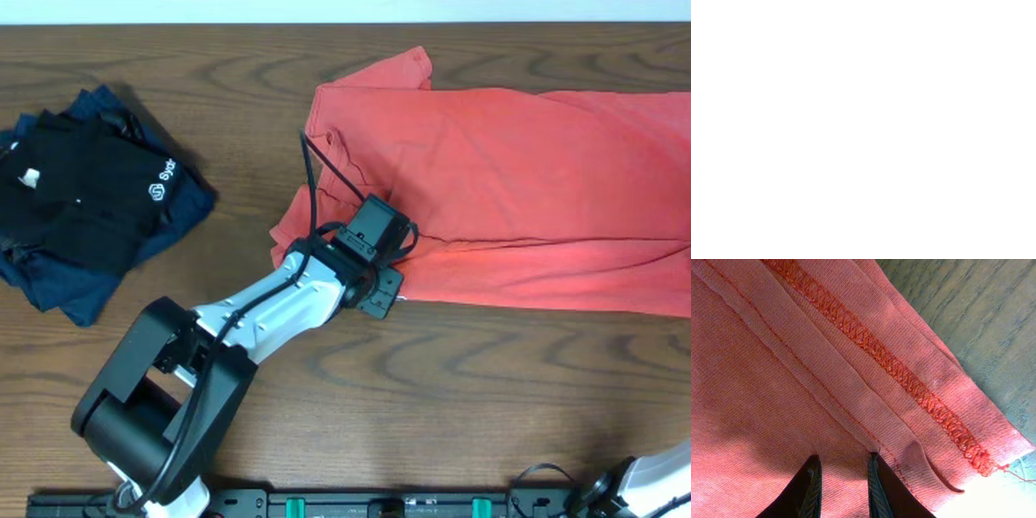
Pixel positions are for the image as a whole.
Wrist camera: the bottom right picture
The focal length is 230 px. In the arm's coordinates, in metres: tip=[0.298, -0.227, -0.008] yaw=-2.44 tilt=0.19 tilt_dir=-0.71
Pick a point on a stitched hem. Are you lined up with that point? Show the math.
Stitched hem: pixel (903, 367)
Going straight down, the gripper lands at: (842, 468)
Error right in the picture ~ 0.022 m
Error up in the picture ~ 0.043 m
Picture right, in the arm's axes = (cos(yaw), sin(yaw)) = (cos(-2.44), sin(-2.44)) = (-0.764, -0.645)
Picture up, in the arm's axes = (-sin(yaw), cos(yaw)) = (0.645, -0.764)
Move = error right * picture right + error up * picture up = 0.022 * (-0.764, -0.645) + 0.043 * (0.645, -0.764) = (0.011, -0.047) m
Target = tip + move = (0.298, -0.227) + (0.011, -0.047) = (0.309, -0.274) m
Distance to move = sqrt(0.011**2 + (-0.047)**2) = 0.048 m
Lined up (within 0.02 m)? 0.048 >= 0.02, so no
